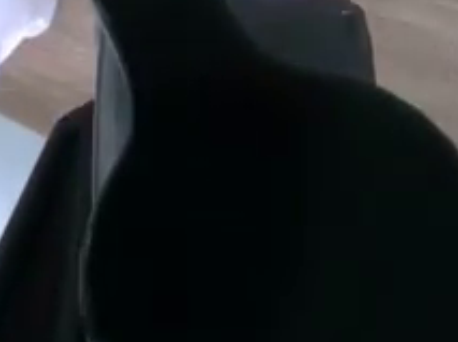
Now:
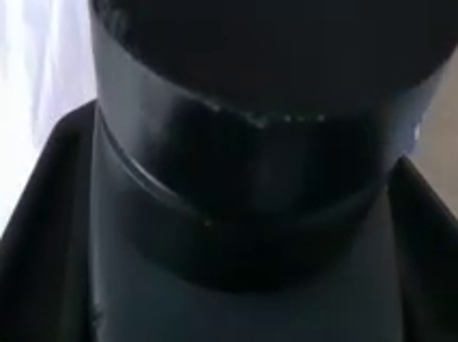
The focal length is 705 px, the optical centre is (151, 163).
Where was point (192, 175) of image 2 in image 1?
on the gripper
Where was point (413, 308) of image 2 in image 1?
on the gripper
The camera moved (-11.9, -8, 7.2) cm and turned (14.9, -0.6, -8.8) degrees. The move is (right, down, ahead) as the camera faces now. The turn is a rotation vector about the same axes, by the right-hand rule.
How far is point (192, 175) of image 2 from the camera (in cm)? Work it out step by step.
Same point in image 1: it moves with the camera, so can't triangulate
Estimated depth ~ 6.6 cm
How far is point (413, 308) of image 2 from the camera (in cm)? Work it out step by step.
Same point in image 1: it moves with the camera, so can't triangulate
Estimated depth ~ 8.4 cm
